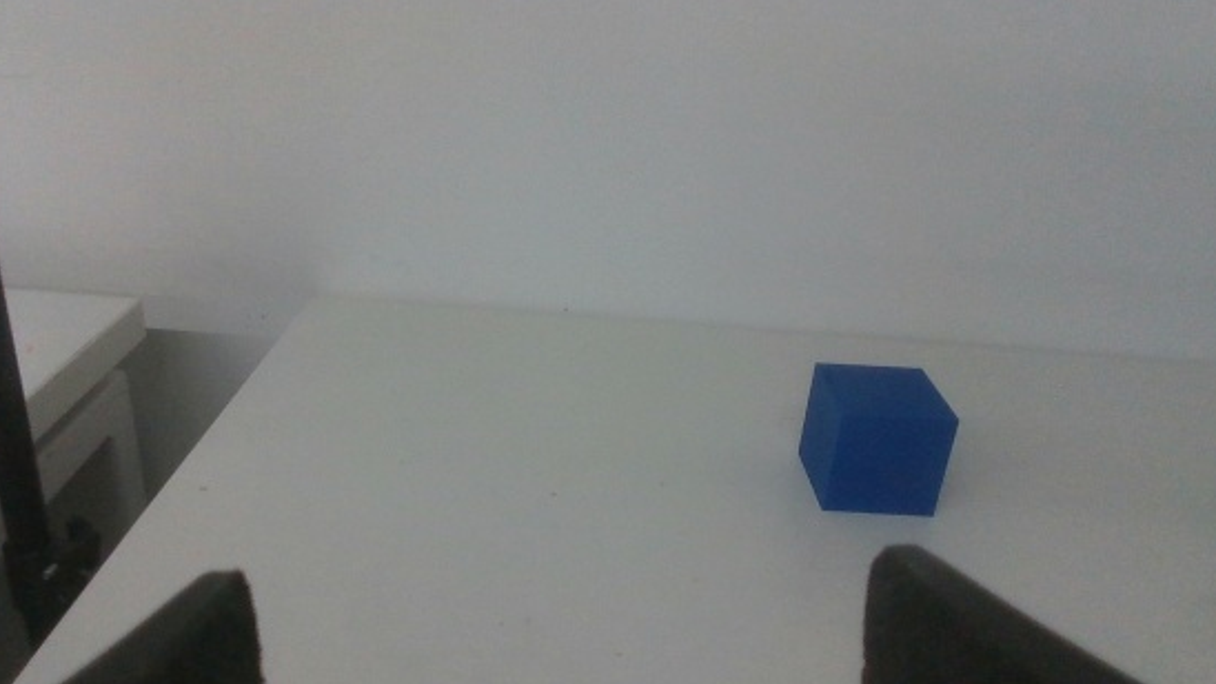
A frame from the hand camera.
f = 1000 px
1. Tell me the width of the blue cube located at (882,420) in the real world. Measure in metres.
Probably around 0.070 metres.
